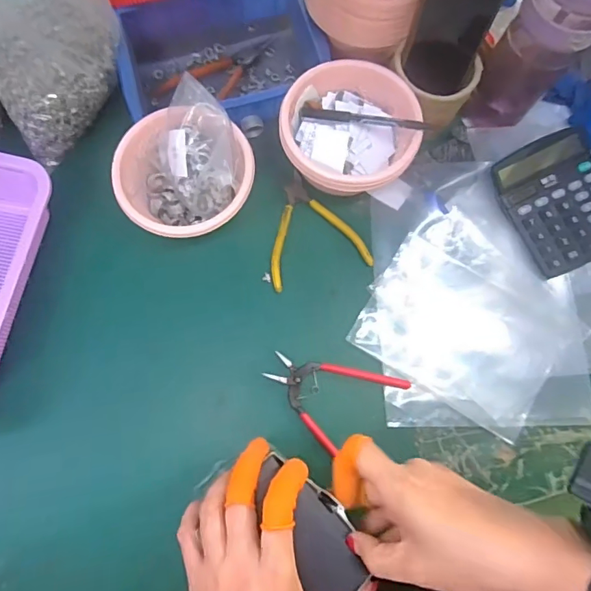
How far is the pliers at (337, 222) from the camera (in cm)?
57.9
